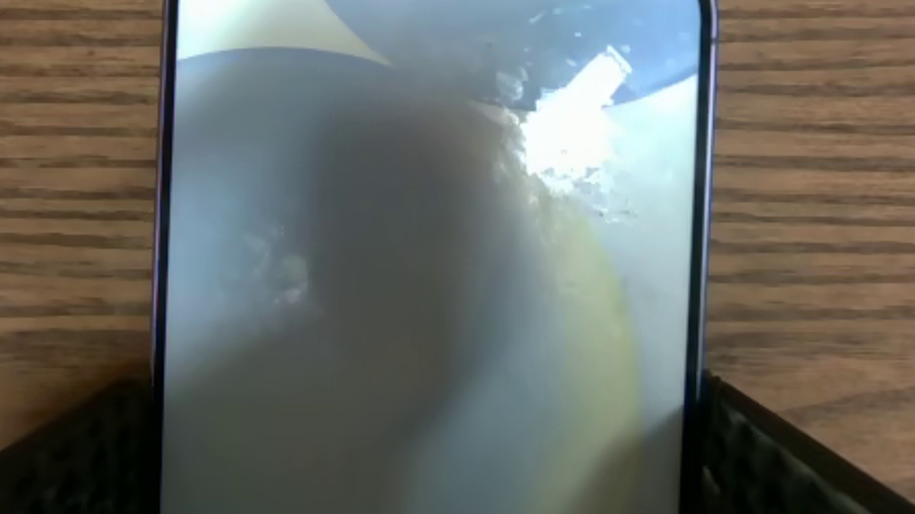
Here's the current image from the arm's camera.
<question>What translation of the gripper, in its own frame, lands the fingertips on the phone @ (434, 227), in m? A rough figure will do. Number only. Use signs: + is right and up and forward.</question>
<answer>[+0.00, +0.03, +0.01]</answer>
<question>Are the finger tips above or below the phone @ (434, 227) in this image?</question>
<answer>below</answer>
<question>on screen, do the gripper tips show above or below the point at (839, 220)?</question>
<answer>below</answer>
